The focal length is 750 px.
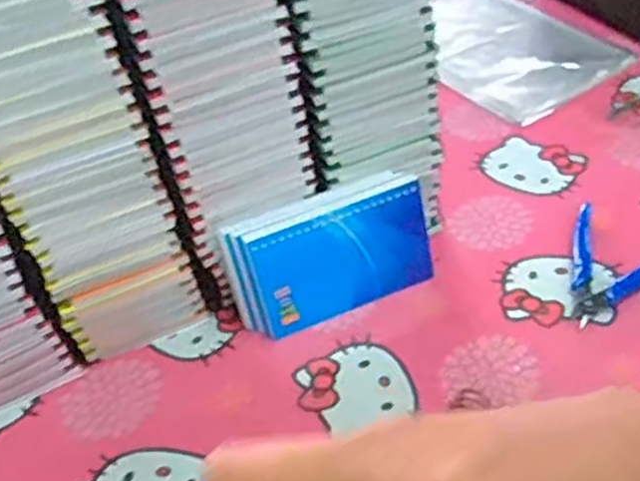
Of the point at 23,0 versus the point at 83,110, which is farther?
the point at 83,110

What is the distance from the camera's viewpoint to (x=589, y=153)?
65.9 centimetres

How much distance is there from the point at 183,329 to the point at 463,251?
220 mm

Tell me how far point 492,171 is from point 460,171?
0.028 m

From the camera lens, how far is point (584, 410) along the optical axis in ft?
0.663

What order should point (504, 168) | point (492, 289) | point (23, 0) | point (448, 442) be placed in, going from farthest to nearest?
point (504, 168), point (492, 289), point (23, 0), point (448, 442)

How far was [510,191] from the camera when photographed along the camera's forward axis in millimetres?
632

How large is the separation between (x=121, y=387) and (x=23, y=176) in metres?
0.163

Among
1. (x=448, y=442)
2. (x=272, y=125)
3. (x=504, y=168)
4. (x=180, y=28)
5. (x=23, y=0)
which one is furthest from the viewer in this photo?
(x=504, y=168)

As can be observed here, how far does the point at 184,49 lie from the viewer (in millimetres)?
430

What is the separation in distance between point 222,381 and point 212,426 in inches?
1.38

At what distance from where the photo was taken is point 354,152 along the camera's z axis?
52.4 centimetres

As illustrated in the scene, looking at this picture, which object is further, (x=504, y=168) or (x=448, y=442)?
(x=504, y=168)

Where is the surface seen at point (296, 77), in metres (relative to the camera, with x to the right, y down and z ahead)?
(-0.014, -0.098, 0.471)

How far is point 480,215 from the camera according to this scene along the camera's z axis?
61.0 cm

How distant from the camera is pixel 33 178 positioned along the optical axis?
1.438 ft

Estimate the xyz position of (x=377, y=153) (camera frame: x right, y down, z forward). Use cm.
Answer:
(4.0, -6.0, 53.1)

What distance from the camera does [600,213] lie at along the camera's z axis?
591mm

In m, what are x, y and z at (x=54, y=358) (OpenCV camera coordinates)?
(-0.179, 0.081, 0.510)

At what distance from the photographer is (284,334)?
53.4cm

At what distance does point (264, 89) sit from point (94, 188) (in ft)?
0.389

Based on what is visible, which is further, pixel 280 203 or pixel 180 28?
pixel 280 203

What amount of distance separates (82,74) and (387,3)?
18.8 cm
